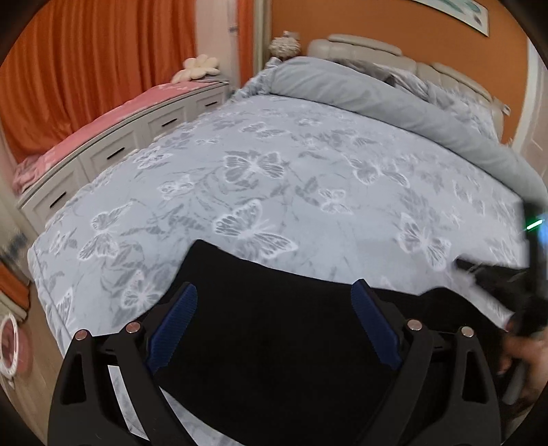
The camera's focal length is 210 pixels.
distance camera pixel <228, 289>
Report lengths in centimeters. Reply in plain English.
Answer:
Pixel <228, 289> sits 20.8 cm from the camera.
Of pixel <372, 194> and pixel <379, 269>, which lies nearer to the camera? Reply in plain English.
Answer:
Depth-wise, of pixel <372, 194> and pixel <379, 269>, the nearer is pixel <379, 269>.
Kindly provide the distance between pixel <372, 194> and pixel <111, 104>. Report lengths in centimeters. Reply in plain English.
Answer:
Pixel <111, 104> lies at a distance from pixel <372, 194> of about 203.8 cm.
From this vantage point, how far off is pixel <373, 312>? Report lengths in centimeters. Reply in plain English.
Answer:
In camera coordinates, pixel <373, 312> has a depth of 8.3 cm.
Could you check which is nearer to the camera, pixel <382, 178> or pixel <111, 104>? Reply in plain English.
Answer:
Pixel <382, 178> and pixel <111, 104> differ in depth, and the closer of them is pixel <382, 178>.
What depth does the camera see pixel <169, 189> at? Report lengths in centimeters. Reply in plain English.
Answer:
The z-distance from the camera to pixel <169, 189> is 35.7 cm.
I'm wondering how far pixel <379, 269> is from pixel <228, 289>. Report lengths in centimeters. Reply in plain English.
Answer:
Measured in 3D, the distance from pixel <228, 289> to pixel <379, 269> is 18.9 cm.
